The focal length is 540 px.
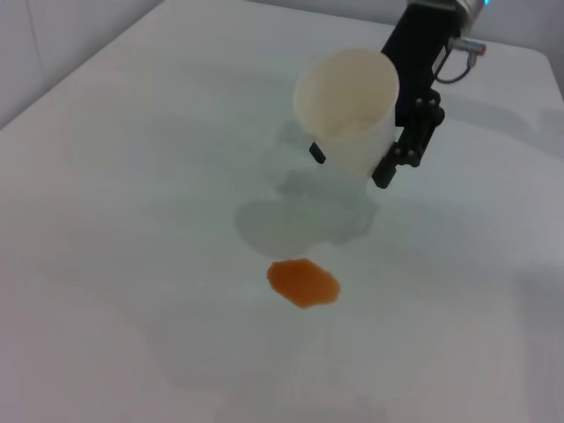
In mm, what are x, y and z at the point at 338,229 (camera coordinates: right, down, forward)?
(55, 14, 470)

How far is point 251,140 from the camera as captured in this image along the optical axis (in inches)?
22.38

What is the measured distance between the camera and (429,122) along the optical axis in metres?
0.41

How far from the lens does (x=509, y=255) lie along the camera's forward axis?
0.47m

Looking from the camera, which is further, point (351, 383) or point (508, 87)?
point (508, 87)

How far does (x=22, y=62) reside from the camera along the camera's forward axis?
56.5 centimetres

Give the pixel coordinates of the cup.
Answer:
[346,117]

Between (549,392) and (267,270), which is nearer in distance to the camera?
(549,392)

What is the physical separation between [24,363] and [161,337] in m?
0.09

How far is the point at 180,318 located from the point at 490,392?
216 millimetres

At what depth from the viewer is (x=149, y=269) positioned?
0.41 m

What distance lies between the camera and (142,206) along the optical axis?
471mm

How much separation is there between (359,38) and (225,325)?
0.58 meters

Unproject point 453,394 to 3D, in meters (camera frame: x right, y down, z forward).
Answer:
(0.116, 0.119, 0.356)

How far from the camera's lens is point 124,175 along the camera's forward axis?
19.75 inches

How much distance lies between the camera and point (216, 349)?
364mm

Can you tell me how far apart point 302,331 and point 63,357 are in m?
0.16

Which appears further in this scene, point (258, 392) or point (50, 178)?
point (50, 178)
